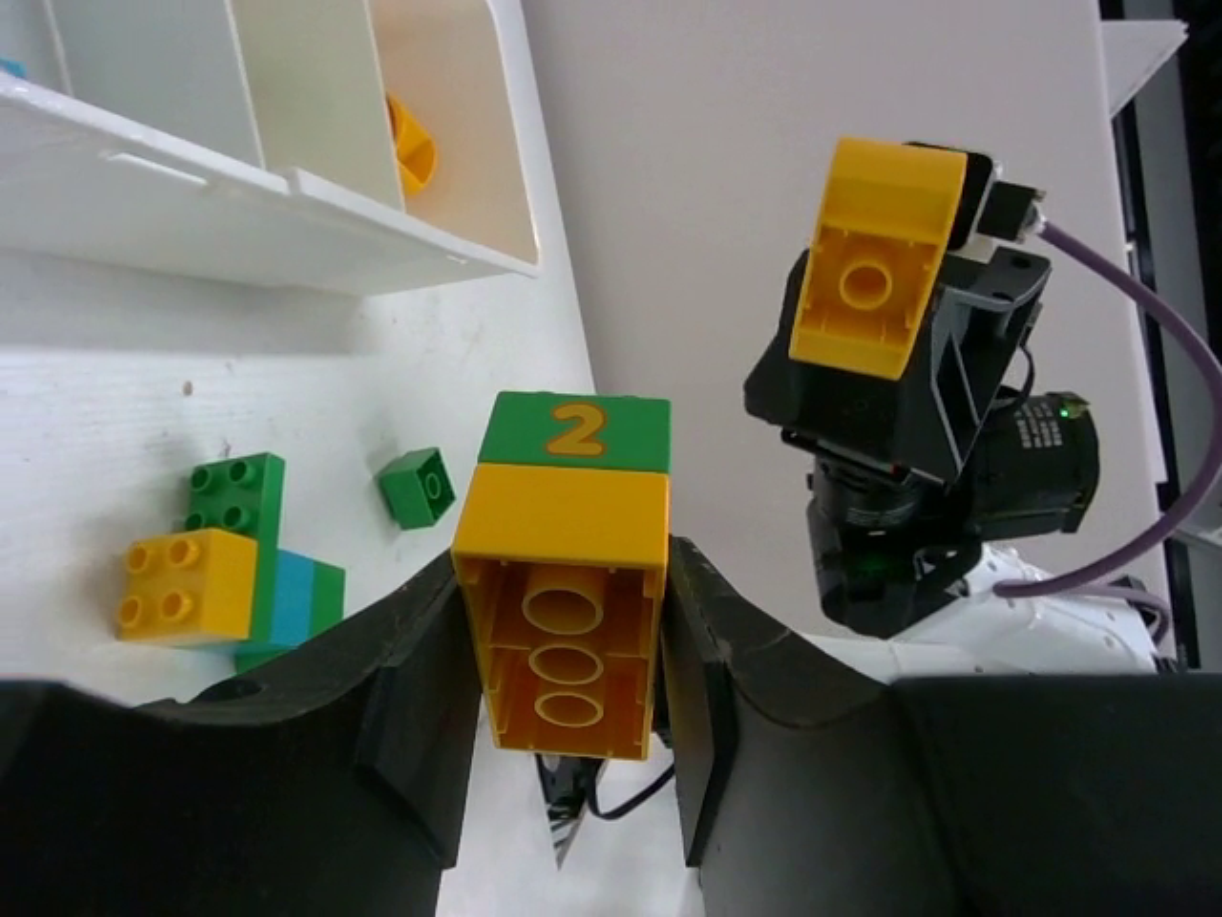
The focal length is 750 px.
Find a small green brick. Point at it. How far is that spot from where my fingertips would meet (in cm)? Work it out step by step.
Where the fingertips would meet: at (585, 550), depth ≈ 14.9 cm
Small green brick: at (537, 428), depth ≈ 13.2 cm
Ahead = object depth - fingertip depth = 13.2 - 14.9 = -1.7 cm
Right of the fingertips ≈ -0.8 cm
Down from the fingertips ≈ -2.3 cm
Total distance = √(ahead² + right² + down²) = √((-1.7)² + (-0.8)² + (-2.3)²) = 3.0 cm
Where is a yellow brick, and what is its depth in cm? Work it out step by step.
Position in the image: (188, 597)
Opposite edges: (181, 643), (191, 531)
Size in the image = √((191 - 181)² + (643 - 531)²) = 112 px
Physical size ≈ 3.3 cm
Distance = focal length × physical size / size in the image = 750 × 3.3 / 112 = 22.1 cm
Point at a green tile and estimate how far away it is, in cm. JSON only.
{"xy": [235, 491], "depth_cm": 25.1}
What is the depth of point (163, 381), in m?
0.252
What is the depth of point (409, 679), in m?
0.083
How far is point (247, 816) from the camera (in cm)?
5.2
